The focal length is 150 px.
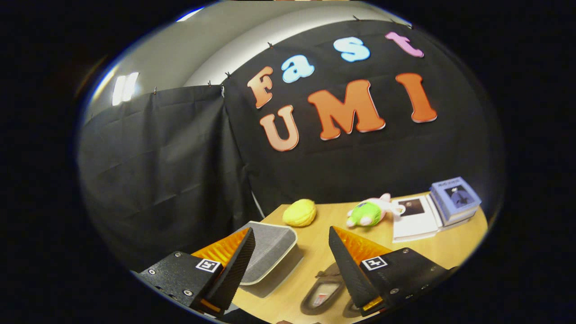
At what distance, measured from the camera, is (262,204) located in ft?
4.069

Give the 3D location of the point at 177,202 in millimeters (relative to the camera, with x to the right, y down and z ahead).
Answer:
(-791, 273, 769)

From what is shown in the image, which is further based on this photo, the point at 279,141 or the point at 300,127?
the point at 279,141

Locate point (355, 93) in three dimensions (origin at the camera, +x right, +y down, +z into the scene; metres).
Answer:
(0.331, -0.444, 0.628)

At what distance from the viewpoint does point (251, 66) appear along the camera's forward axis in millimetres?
948

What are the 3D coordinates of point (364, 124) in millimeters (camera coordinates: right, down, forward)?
(369, -253, 664)

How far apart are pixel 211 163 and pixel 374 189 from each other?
3.743 ft

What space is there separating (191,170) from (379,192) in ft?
4.054

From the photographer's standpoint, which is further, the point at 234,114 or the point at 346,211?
the point at 234,114

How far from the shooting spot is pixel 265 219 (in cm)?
84.1

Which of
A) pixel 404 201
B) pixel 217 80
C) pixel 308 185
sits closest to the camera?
pixel 404 201

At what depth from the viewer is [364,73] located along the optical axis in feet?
1.806

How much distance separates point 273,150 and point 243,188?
1.455ft

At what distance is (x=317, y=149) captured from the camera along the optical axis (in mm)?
866

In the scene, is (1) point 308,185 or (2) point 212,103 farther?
(2) point 212,103

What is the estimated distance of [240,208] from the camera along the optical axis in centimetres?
109.1

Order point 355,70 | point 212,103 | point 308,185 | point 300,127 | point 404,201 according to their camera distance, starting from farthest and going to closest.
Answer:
point 212,103 > point 308,185 > point 300,127 > point 355,70 > point 404,201

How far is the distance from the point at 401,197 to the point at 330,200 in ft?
1.549

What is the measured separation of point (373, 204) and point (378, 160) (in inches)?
13.60

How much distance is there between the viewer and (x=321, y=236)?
1.728ft

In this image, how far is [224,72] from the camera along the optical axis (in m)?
1.207

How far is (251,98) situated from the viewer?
104.2 cm

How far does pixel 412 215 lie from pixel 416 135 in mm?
450
